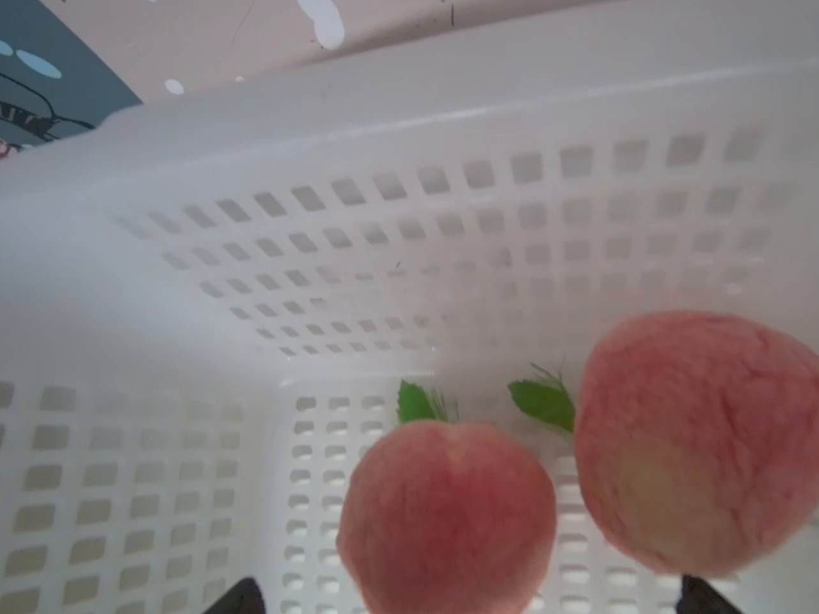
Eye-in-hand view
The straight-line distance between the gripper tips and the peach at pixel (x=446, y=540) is 0.5 in.
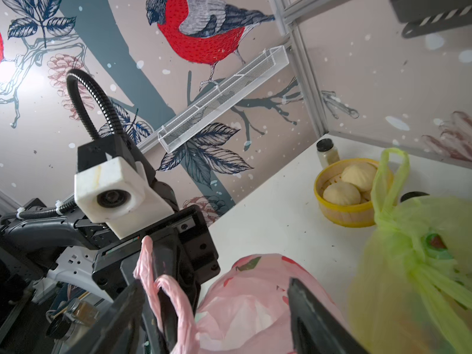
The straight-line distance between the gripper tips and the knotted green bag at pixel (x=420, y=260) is 10.6 in.
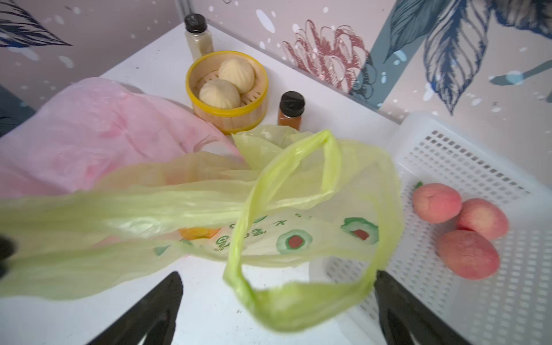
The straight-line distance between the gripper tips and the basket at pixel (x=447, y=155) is 16.1 in.
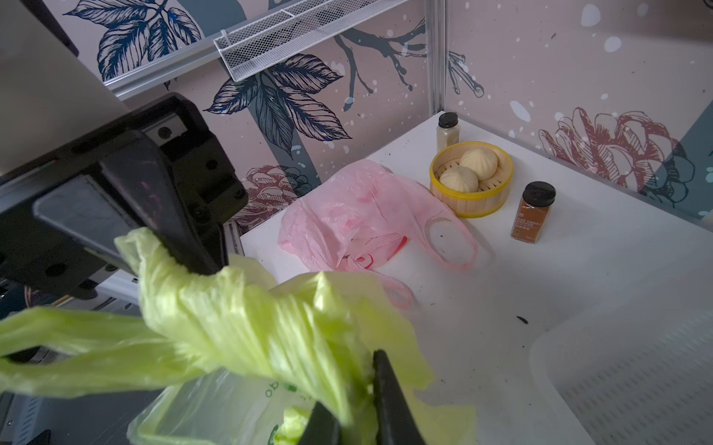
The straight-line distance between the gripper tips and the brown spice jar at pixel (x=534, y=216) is 17.1 in.
